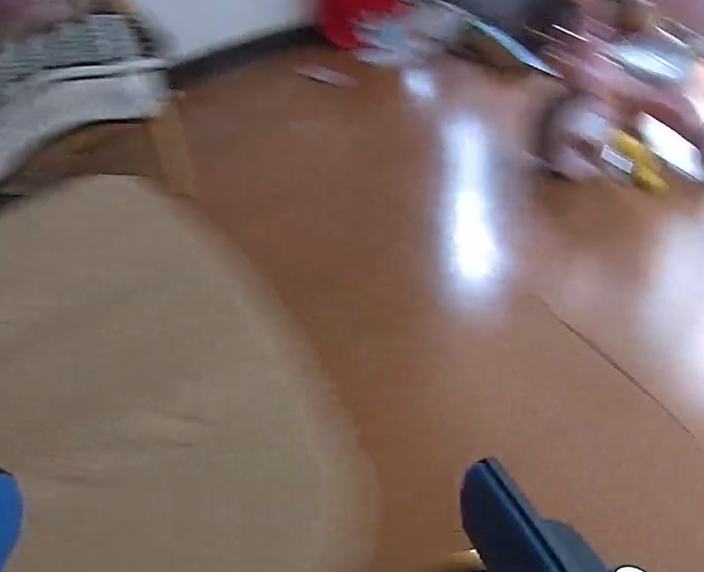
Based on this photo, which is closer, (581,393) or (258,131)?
(581,393)

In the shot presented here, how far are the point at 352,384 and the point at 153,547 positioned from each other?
2.079 feet

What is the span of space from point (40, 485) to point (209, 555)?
0.12 meters

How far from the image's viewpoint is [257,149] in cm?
146.0

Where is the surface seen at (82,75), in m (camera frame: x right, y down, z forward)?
(-0.524, -0.438, 0.945)

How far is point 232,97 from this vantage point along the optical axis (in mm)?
1752

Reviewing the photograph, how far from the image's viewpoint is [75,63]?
930mm

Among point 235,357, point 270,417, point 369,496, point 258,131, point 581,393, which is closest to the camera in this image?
point 270,417

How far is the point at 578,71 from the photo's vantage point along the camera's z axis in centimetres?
111.8

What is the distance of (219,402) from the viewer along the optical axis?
33.1 cm

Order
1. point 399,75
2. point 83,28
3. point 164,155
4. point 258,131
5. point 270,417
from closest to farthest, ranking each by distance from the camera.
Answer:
point 270,417
point 83,28
point 164,155
point 258,131
point 399,75

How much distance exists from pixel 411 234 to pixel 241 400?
2.844 feet

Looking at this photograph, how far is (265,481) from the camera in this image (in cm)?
29.1

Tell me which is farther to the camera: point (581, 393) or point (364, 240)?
point (364, 240)

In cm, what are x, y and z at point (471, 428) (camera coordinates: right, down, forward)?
(19.3, 21.7, 81.8)

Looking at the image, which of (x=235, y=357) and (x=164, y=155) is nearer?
(x=235, y=357)

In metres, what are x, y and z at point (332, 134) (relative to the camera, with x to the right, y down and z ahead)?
(-0.045, -0.427, 1.500)

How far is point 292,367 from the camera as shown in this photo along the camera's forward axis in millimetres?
352

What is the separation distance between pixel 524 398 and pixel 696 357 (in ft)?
1.30

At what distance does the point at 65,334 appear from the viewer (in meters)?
0.38

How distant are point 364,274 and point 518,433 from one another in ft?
1.43

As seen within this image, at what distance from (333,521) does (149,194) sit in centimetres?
38.2

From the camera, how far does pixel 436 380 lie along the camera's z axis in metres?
0.89
